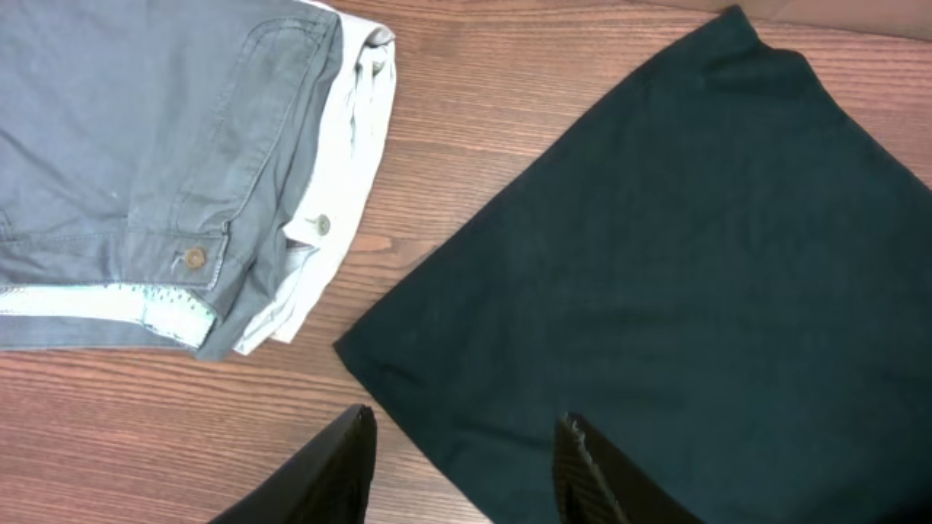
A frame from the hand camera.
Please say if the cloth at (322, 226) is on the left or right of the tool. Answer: Left.
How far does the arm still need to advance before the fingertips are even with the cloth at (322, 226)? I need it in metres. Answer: 0.274 m.
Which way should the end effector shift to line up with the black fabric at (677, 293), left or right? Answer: Right.
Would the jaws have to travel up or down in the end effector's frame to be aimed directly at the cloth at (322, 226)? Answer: Down.
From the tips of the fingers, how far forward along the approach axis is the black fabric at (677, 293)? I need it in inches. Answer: 11.1 in.
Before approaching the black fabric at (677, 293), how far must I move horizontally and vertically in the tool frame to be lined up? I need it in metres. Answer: 0.180 m right and 0.129 m down.
